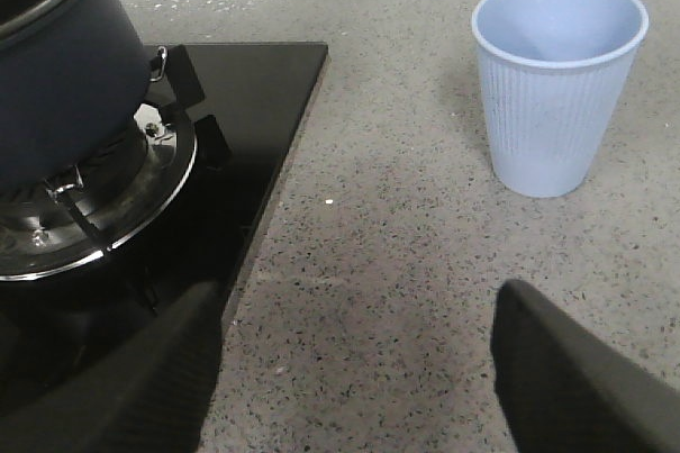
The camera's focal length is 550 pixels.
Would the light-blue ribbed cup be right of centre in a horizontally flipped copy of this image?
Answer: no
Would turning the camera right reduce the error in centring the light-blue ribbed cup?
Answer: yes
